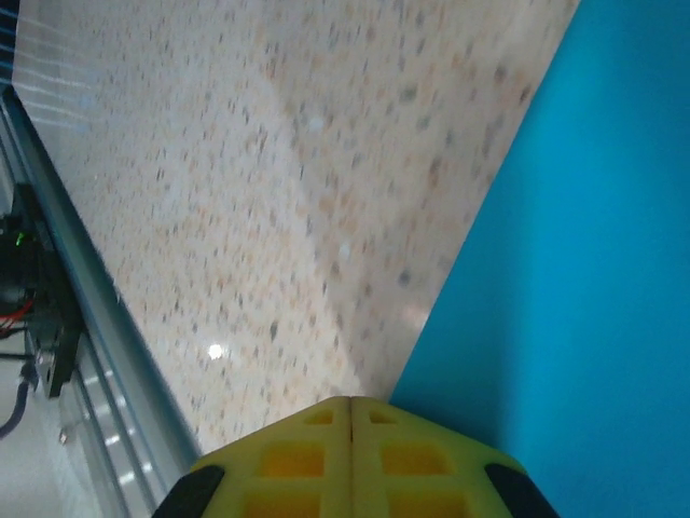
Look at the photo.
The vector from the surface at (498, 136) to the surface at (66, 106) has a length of 32.0 cm.
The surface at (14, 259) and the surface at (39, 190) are 8.1 cm apart.
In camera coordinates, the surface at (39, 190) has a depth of 34.2 cm.
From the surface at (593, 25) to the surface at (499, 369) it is 5.7 cm.
